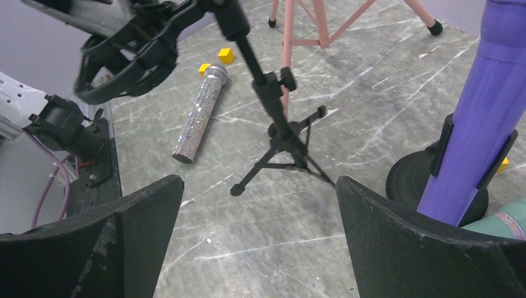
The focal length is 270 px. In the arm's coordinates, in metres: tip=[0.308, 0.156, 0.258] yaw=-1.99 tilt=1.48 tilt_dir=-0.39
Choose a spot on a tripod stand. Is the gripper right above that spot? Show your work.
Tripod stand: at (282, 133)
Spot straight below the gripper: (320, 268)
Offset right in the picture ~ -0.007 m
Offset up in the picture ~ 0.102 m
Picture right, in the arm's axes = (cos(yaw), sin(yaw)) = (cos(-1.99), sin(-1.99)) = (-0.407, -0.913)
Picture up, in the arm's axes = (-sin(yaw), cos(yaw)) = (0.913, -0.407)
Move = offset right * picture right + offset up * picture up = -0.007 * (-0.407, -0.913) + 0.102 * (0.913, -0.407) = (0.096, -0.035) m
Goal = tip + move = (0.308, 0.156) + (0.096, -0.035) = (0.404, 0.121) m
Distance to move = sqrt(0.096**2 + (-0.035)**2) = 0.102 m
Lined up (within 0.02 m)? 0.102 >= 0.02, so no
